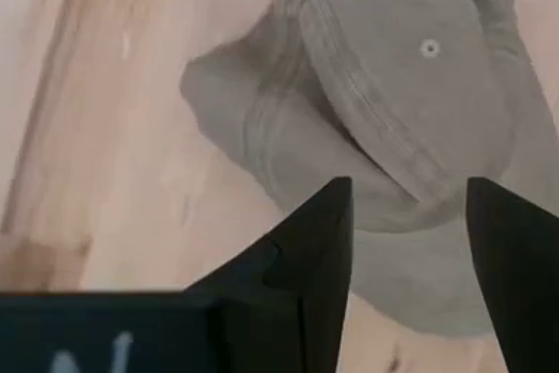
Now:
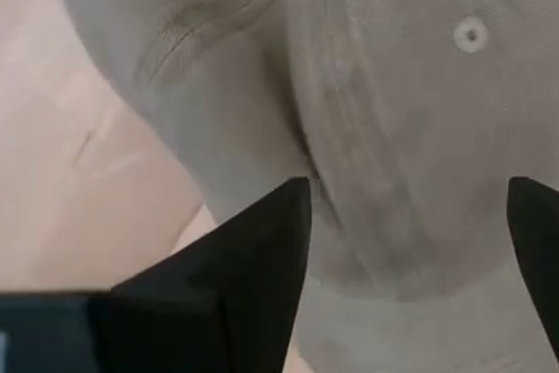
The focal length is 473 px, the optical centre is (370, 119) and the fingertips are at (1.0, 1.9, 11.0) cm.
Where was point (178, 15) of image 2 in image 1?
[260, 85]
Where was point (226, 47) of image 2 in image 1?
[289, 98]
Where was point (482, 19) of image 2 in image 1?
[433, 38]
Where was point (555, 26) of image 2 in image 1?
[475, 31]
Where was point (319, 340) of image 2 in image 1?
[388, 278]
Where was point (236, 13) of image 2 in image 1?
[284, 78]
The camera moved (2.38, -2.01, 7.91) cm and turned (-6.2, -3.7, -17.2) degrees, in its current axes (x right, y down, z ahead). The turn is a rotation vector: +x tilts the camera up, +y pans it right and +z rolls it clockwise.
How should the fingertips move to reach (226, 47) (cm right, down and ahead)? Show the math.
Same point in image 1: (289, 98)
Lens distortion: small
Without the rotation = (289, 98) rotated by (6.2, 3.7, 17.2) degrees = (336, 29)
Disparity in x = 336 - 226 = 110 px
Pixels from centre = 336 - 370 = -34 px
Depth = (focal length * move right - pixels from centre * move ahead) / disparity = (473 * 2.38 - (-34) * 7.91) / 110 = (1125.74 - (-268.94)) / 110 = 1394.68 / 110 = 12.7 cm
Right of the camera = (x - centre x) * depth / focal length = (226 - 370) * 12.7 / 473 = -3.9 cm
Down from the camera = (y - centre y) * depth / focal length = (47 - 119) * 12.7 / 473 = -1.9 cm
From the fingertips = (right, down, depth) - fingertips = (-3.9, -1.9, 12.7) - (1.0, 1.9, 11.0) = (-4.9, -3.8, 1.7) cm
Between the fingers? no
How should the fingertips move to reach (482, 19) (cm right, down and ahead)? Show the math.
Same point in image 1: (433, 38)
Lens distortion: small, but the point shifts too little to triangulate reliably
Estimated depth ~ 12.7 cm
Right of the camera = (x - centre x) * depth / focal length = (482 - 370) * 12.7 / 473 = 3.0 cm
Down from the camera = (y - centre y) * depth / focal length = (19 - 119) * 12.7 / 473 = -2.7 cm
From the fingertips = (right, down, depth) - fingertips = (3.0, -2.7, 12.7) - (1.0, 1.9, 11.0) = (2.0, -4.6, 1.7) cm
Between the fingers? no
